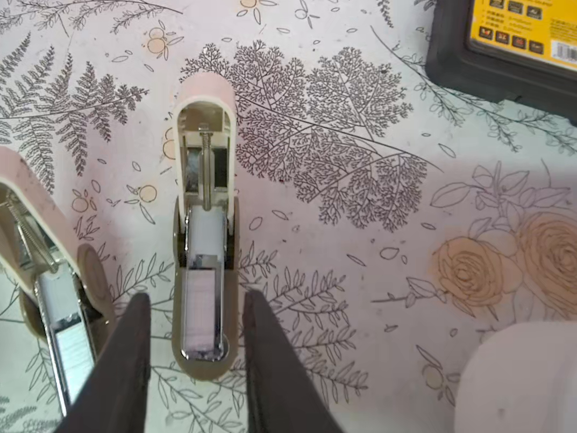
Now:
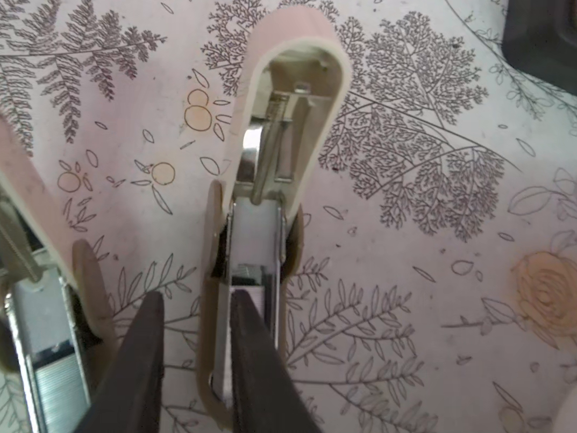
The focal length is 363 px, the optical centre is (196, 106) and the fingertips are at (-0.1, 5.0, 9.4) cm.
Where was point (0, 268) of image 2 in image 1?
[29, 262]
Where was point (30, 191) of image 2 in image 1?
[43, 208]
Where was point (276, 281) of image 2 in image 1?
[222, 267]
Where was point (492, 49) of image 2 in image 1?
[417, 71]
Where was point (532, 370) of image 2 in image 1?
[451, 335]
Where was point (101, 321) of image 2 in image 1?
[101, 301]
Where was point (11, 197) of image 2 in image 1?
[31, 212]
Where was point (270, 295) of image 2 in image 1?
[219, 276]
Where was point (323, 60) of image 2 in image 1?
[221, 108]
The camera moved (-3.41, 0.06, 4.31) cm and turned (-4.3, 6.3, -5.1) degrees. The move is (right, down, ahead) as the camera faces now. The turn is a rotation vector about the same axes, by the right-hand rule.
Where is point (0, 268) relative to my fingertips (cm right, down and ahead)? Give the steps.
Match in image 1: (29, 262)
Lens distortion: small
Without the rotation = (29, 262) rotated by (4.3, -6.3, 5.1) degrees = (-29, 221)
Shift in y = 221 − 268 = -47 px
Pixels from centre = 221 − 106 = 115 px
Depth = (focal length × move down − pixels from centre × move ahead) ÷ shift = (363 × 0.06 − 115 × 4.31) ÷ (-47) = (21.78 − 495.65) ÷ (-47) = -473.87 ÷ (-47) = 10.1 cm
Right of the camera ≈ -5.5 cm
Down from the camera ≈ 4.2 cm
Offset = (right, down, depth) − fingertips = (-5.5, 4.2, 10.1) − (-0.1, 5.0, 9.4) = (-5.4, -0.8, 0.7) cm
Is that point where the fingertips would close? no
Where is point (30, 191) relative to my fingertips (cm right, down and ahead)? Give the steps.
Match in image 1: (43, 208)
Lens distortion: small
Without the rotation = (43, 208) rotated by (4.3, -6.3, 5.1) degrees = (-11, 168)
Shift in x = -11 − 30 = -41 px
Pixels from centre = -11 − 196 = -207 px
Depth = (focal length × move right − pixels from centre × move ahead) ÷ shift = (363 × (-3.41) − (-207) × 4.31) ÷ (-41) = (-1237.83 − (-892.17)) ÷ (-41) = -345.66 ÷ (-41) = 8.4 cm
Right of the camera = (x − centre x) × depth ÷ focal length = (30 − 196) × 8.4 ÷ 363 = -3.8 cm
Down from the camera = (y − centre y) × depth ÷ focal length = (191 − 106) × 8.4 ÷ 363 = 2.0 cm
Offset = (right, down, depth) − fingertips = (-3.8, 2.0, 8.4) − (-0.1, 5.0, 9.4) = (-3.7, -3.0, -1.0) cm
Is that point where the fingertips would close? no
